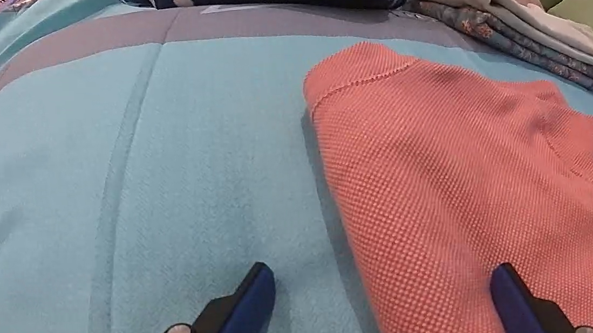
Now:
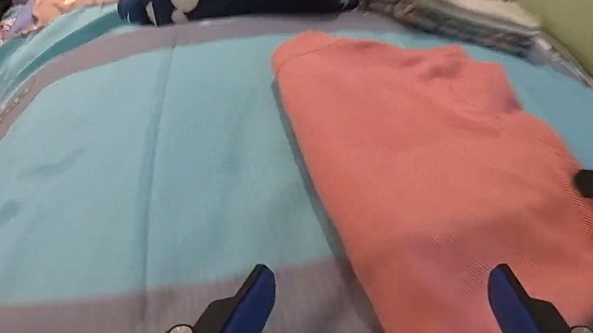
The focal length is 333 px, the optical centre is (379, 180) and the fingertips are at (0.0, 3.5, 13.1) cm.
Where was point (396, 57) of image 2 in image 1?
[489, 96]
